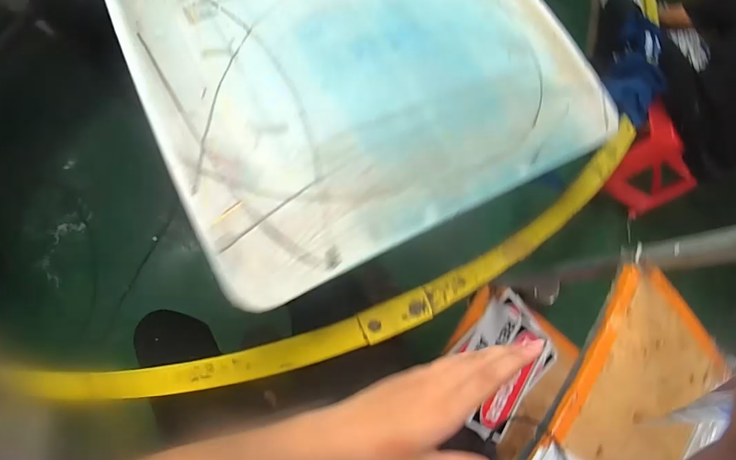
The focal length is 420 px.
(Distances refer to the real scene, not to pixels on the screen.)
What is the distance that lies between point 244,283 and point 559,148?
42.3cm

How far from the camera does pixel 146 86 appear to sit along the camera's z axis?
1.423ft

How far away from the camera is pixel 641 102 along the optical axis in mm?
747

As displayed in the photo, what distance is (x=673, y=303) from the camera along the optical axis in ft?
2.022

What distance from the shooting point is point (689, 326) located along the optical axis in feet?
2.053

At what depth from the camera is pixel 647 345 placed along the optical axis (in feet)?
1.944

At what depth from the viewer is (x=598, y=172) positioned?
27.81 inches

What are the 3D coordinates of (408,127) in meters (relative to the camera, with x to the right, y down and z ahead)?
(0.047, -0.119, 0.476)

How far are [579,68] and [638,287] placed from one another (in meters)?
0.365

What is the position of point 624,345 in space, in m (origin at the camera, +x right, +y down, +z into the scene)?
(0.427, 0.171, 0.583)

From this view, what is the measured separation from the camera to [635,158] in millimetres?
1245

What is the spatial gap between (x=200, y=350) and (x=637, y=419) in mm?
874

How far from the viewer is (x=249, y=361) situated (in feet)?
1.731

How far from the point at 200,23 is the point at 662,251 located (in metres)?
0.745

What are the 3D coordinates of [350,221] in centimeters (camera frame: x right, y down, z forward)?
(-1.8, -0.9, 44.1)

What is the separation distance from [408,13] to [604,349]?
570mm

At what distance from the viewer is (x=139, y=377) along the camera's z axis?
50.2 centimetres
